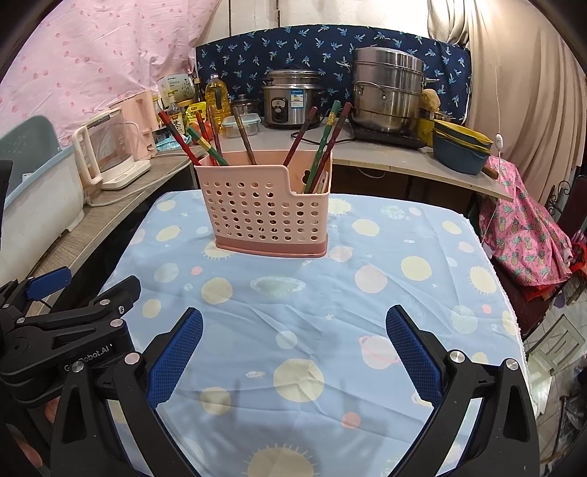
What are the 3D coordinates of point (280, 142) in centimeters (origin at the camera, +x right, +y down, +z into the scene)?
(-4.8, -35.1, 71.0)

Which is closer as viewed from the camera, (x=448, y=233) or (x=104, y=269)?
(x=448, y=233)

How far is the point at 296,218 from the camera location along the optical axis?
304 mm

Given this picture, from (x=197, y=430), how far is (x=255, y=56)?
1343mm

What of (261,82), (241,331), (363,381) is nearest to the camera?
(363,381)

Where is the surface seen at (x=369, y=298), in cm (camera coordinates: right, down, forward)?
(9.7, 6.8, 28.1)

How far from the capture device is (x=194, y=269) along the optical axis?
33.0 cm

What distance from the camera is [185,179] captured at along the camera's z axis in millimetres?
643

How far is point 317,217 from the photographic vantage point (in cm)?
30.4

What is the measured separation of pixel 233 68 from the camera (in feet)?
2.967

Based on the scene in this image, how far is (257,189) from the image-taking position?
0.281m

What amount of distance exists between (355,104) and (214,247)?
2.339 feet

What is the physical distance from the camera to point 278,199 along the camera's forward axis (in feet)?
0.940

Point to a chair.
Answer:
[557,345]

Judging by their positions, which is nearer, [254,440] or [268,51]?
[254,440]

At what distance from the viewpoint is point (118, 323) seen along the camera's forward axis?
77mm

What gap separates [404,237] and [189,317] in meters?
0.373

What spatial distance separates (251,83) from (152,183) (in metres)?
0.903
